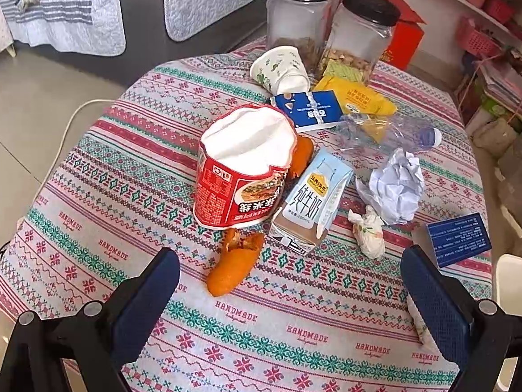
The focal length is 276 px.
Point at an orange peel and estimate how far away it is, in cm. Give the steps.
Position in the image: (235, 262)
Opposite edges: (219, 257), (251, 270)
Span in the image = √((251 − 219)² + (270 − 257)²) = 35 px
Physical span ≈ 3.1 cm
Distance = focal length × physical span ÷ span in the image = 276 × 3.1 ÷ 35 = 24.4 cm
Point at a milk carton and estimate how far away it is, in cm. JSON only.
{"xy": [314, 200], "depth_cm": 29.3}
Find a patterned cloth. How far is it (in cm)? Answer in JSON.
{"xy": [296, 339], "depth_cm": 22.5}
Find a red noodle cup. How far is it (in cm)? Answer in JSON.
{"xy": [242, 168], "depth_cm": 22.0}
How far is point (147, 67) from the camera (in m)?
0.588
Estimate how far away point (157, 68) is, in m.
0.407
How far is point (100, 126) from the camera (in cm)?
31.2
